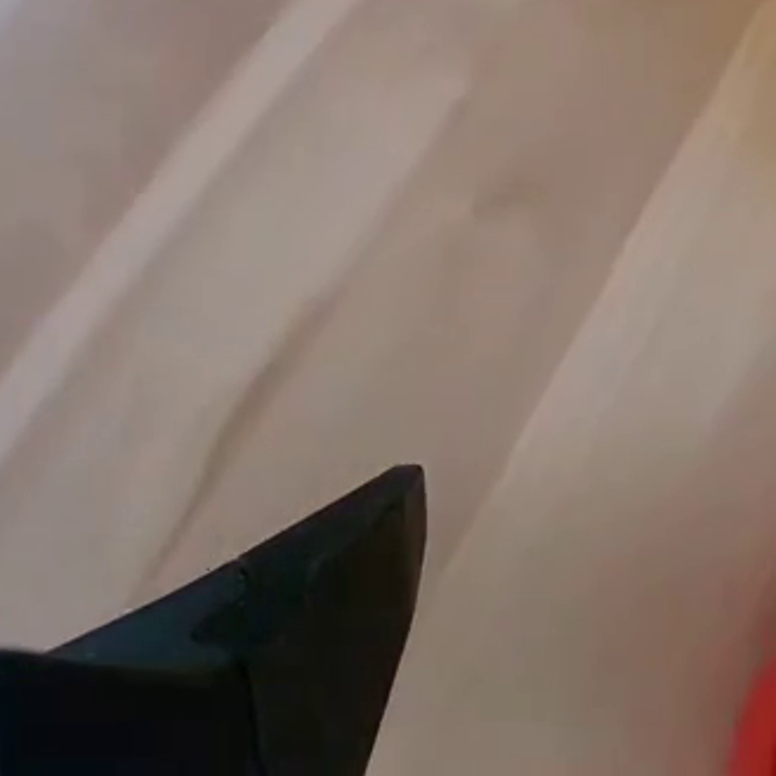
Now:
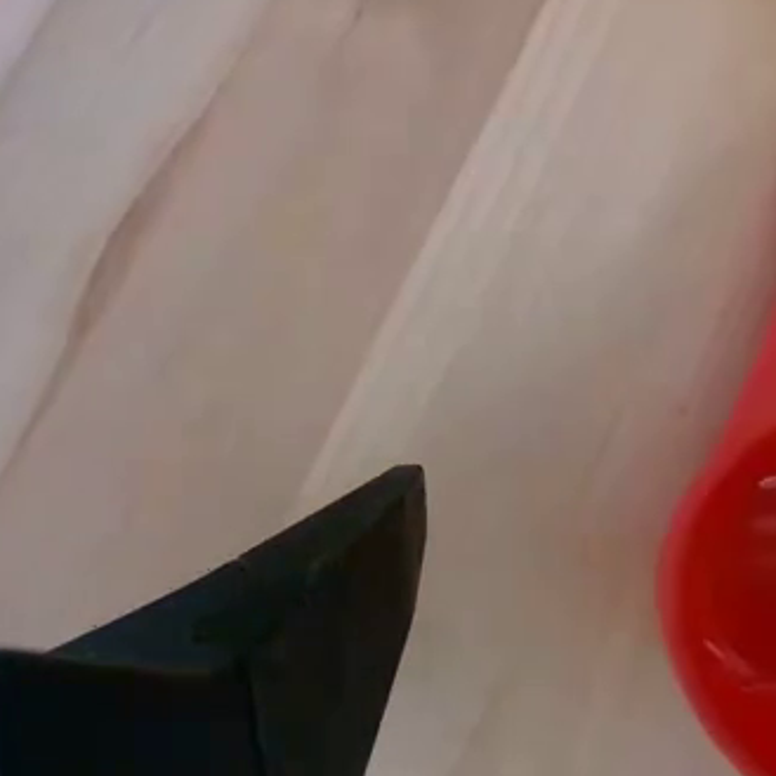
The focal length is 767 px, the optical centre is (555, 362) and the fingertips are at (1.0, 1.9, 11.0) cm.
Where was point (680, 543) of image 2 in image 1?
[772, 729]
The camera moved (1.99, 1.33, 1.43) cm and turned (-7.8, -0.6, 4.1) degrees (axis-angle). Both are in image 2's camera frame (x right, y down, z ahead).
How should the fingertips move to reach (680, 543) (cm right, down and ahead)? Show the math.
Same point in image 1: (772, 729)
Lens distortion: small
Without the rotation = (772, 729) rotated by (7.8, 0.6, -4.1) degrees = (790, 593)
Parallax in x = 790 − 680 = 110 px
Pixels from centre = 790 − 555 = 235 px
Depth = (focal length × move right − pixels from centre × move ahead) ÷ parallax = (767 × 1.99 − 235 × 1.43) ÷ 110 = (1526.33 − 336.05) ÷ 110 = 1190.28 ÷ 110 = 10.8 cm
Right of the camera = (x − centre x) × depth ÷ focal length = (680 − 555) × 10.8 ÷ 767 = 1.8 cm
Down from the camera = (y − centre y) × depth ÷ focal length = (543 − 362) × 10.8 ÷ 767 = 2.5 cm
From the fingertips = (right, down, depth) − fingertips = (1.8, 2.5, 10.8) − (1.0, 1.9, 11.0) = (0.8, 0.6, -0.2) cm
Between the fingers? yes
